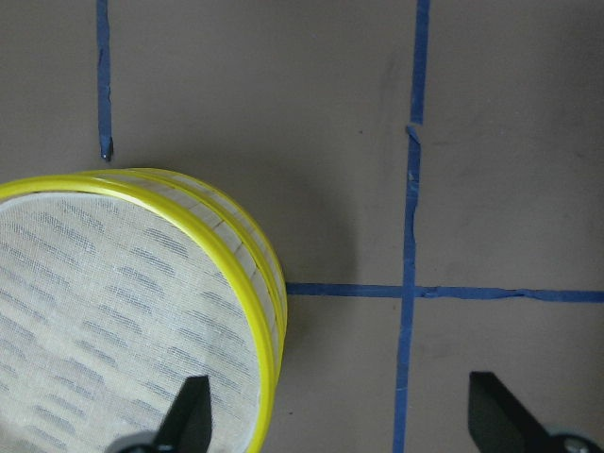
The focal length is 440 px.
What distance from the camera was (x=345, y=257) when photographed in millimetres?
355

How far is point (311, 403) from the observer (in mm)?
372

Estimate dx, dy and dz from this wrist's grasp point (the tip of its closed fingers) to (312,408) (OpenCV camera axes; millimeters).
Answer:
(-4, 96, 212)

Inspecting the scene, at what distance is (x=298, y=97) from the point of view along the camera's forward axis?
0.34 meters

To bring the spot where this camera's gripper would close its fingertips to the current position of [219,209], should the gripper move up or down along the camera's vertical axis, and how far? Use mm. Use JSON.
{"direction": "up", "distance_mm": 69}

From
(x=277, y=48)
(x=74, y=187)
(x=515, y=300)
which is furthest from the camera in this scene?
(x=515, y=300)

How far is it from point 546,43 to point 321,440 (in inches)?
14.45

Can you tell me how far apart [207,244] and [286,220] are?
0.12 metres

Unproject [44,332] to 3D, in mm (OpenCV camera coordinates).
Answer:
(-162, 67, 274)

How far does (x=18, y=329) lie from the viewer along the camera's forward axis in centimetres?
27.3

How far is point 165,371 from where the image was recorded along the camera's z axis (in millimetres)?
276

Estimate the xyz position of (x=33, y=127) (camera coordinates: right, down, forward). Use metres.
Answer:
(-0.213, -0.078, 0.344)

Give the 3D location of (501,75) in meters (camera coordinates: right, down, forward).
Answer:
(0.151, -0.116, 0.335)

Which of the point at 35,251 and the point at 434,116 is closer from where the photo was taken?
the point at 35,251

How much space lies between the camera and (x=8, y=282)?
0.876 feet

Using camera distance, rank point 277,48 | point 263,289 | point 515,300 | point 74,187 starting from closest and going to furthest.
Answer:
point 74,187, point 263,289, point 277,48, point 515,300

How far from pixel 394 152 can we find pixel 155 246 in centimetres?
19.2

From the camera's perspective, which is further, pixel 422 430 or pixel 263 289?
pixel 422 430

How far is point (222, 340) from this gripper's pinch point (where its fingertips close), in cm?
12.5

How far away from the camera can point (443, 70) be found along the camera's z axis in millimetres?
335

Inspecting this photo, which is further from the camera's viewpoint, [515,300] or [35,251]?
[515,300]

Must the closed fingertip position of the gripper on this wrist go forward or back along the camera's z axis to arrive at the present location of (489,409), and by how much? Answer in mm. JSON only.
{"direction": "back", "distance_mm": 30}

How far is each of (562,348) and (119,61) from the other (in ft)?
1.39

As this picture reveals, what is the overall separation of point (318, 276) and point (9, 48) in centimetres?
29.8

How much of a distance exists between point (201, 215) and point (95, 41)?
7.35 inches

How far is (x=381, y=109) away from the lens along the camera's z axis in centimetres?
33.9

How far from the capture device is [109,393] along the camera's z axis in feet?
0.92
